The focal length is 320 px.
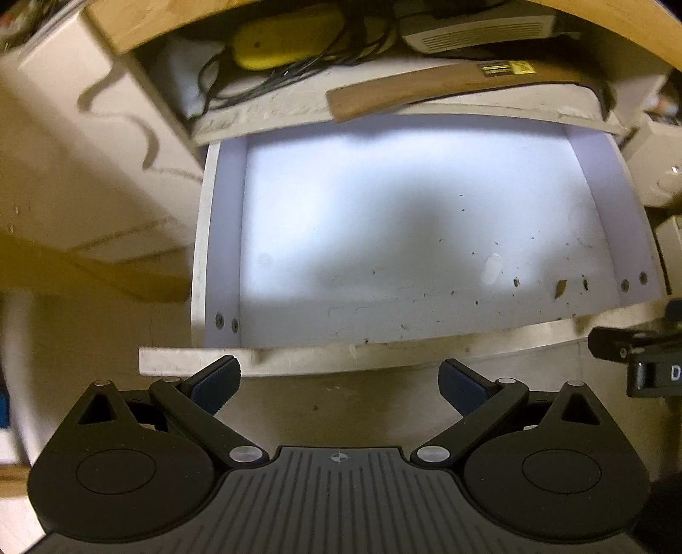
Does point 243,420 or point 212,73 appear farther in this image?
point 243,420

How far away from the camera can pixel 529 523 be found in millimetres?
35

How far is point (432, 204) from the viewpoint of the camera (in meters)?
0.304

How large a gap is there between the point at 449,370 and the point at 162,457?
4.45 inches

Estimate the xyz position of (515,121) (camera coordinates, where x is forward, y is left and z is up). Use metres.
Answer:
(0.320, -0.226, 0.213)

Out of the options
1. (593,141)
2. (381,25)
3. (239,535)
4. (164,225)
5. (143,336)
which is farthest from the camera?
(143,336)

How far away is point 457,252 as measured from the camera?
0.951 feet

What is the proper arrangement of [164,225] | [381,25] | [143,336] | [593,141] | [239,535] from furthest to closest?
[143,336], [164,225], [593,141], [381,25], [239,535]

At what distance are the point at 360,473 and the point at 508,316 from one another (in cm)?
26.4

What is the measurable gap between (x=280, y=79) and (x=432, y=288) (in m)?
0.239

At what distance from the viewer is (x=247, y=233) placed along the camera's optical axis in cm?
31.5

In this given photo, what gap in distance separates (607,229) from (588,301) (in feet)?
0.322

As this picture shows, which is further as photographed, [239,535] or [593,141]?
[593,141]

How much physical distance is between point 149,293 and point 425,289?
31.8 cm

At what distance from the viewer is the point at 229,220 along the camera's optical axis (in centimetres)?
28.9

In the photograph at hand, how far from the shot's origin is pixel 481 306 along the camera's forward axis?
27.5 cm

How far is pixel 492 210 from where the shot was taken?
0.296 m

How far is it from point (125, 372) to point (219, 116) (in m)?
0.417

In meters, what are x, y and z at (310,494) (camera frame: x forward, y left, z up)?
(0.050, 0.005, -0.038)

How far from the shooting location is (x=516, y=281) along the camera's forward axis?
277mm

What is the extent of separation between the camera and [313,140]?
13.26 inches

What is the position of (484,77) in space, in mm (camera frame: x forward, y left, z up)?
(209, -126, 181)
